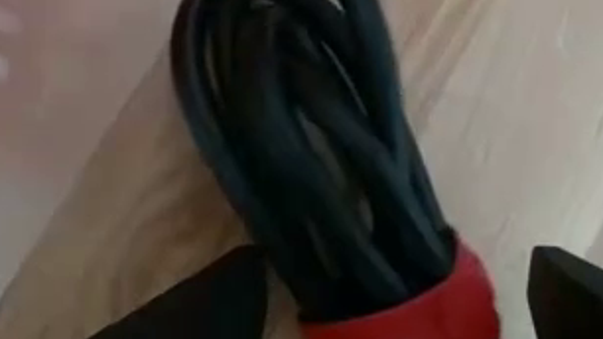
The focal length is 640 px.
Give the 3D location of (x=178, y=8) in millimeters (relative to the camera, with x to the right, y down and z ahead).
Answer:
(-19, -25, 101)

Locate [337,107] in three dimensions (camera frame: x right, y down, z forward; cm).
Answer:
(0.6, -0.9, 9.4)

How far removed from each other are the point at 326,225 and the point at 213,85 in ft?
0.090

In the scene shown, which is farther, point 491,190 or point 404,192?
point 491,190

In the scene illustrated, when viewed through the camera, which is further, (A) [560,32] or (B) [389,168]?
(A) [560,32]

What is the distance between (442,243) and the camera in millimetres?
95

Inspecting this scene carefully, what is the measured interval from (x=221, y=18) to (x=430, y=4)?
3.9 cm

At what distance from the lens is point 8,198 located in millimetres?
100

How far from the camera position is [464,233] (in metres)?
0.116

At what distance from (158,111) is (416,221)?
0.146ft

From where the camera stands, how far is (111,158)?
0.103 meters

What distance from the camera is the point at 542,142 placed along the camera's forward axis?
0.119 meters

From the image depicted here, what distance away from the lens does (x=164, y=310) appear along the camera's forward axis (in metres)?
0.081

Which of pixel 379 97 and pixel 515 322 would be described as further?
pixel 515 322

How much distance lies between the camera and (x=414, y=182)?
96mm

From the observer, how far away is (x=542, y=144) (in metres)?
0.119

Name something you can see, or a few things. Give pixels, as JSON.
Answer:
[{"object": "coiled black cable", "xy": [337, 217]}]
